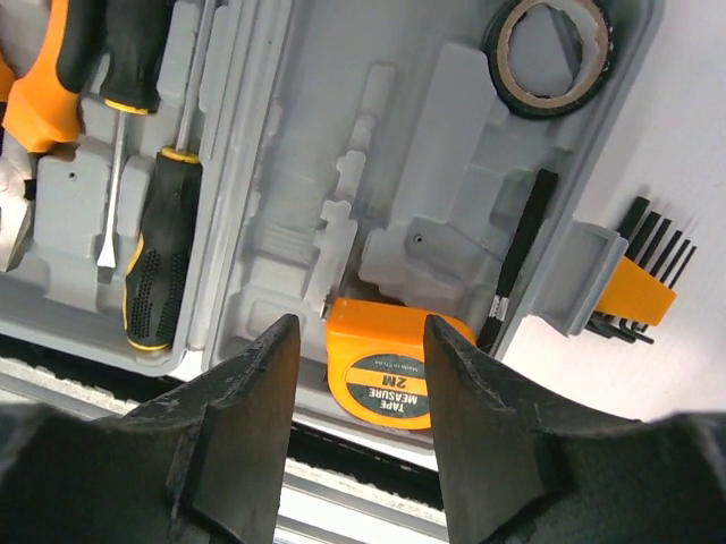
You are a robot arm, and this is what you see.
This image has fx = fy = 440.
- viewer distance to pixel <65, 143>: 168 millimeters.
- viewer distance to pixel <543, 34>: 152 millimeters.
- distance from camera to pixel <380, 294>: 187 millimeters.
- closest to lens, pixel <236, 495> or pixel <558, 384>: Pixel <236, 495>.
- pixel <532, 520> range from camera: 62 millimeters.
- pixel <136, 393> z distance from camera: 226 millimeters.
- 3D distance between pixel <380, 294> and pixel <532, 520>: 129 millimeters.
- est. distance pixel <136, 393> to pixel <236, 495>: 183 millimeters.
